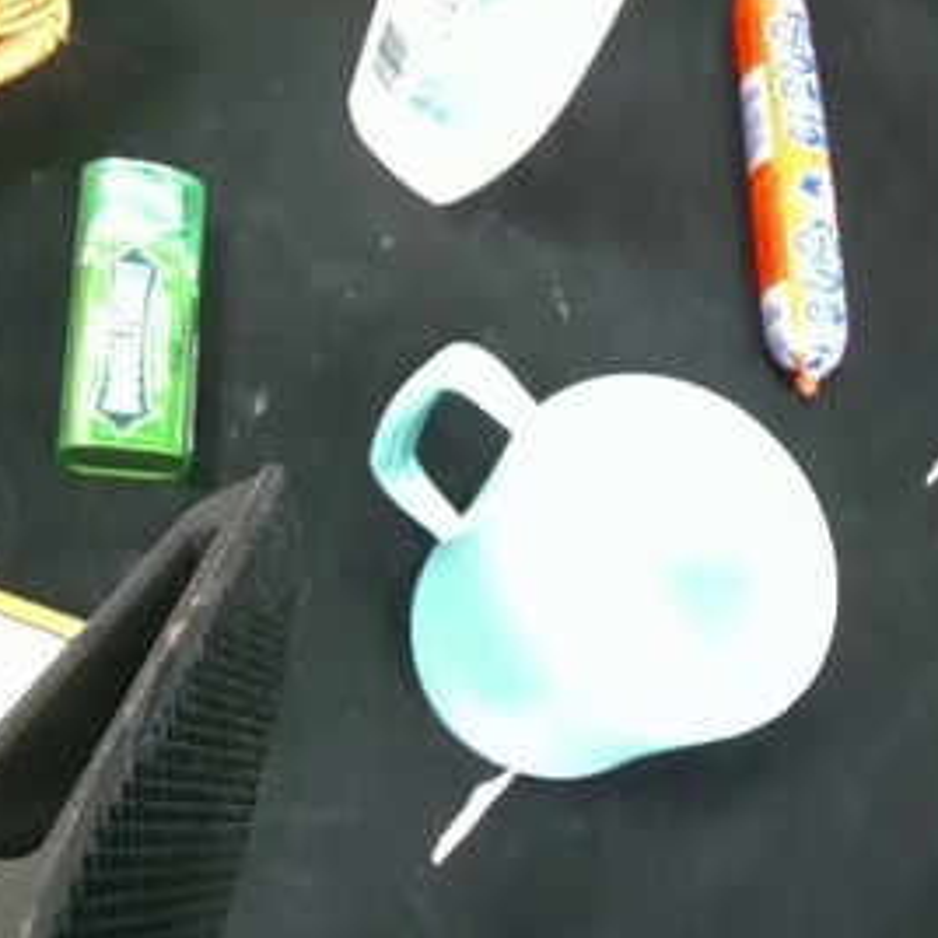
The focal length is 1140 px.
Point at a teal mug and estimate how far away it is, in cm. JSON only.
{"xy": [617, 607], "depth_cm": 22.4}
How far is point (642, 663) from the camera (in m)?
0.222
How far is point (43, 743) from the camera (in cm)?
8.2
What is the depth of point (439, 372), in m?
0.239
